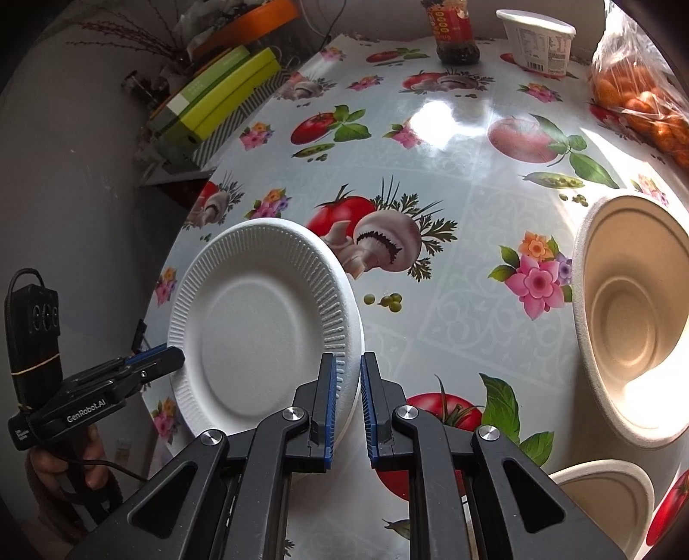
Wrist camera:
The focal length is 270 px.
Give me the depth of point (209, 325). 19.2 cm.
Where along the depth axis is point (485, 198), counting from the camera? 16.4 cm.
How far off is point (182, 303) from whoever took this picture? 19.5 cm.
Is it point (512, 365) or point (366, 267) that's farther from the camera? Point (366, 267).
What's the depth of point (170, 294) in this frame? 28.9 cm.
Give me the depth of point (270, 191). 27.0 cm.
